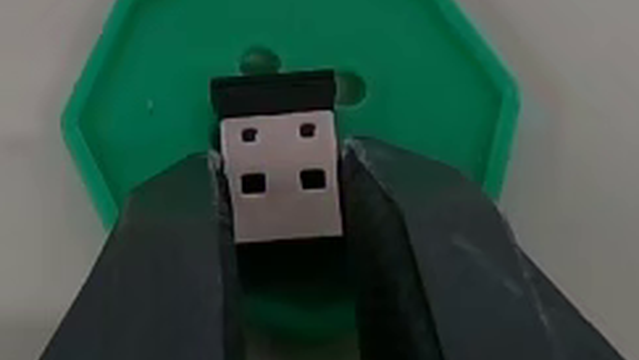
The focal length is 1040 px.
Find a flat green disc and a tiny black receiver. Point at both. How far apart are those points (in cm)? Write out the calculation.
Flat green disc: at (132, 106), depth ≈ 11.5 cm
Tiny black receiver: at (282, 164), depth ≈ 10.1 cm
Offset across the image ≈ 1.6 cm
Depth offset = 11.5 − 10.1 = 1.4 cm
Straight-line distance = √(offset across the image² + depth offset²) = √(1.6² + 1.4²) = 2.1 cm
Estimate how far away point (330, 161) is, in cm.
10.0
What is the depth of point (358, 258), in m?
0.09
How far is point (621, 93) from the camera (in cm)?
12.0
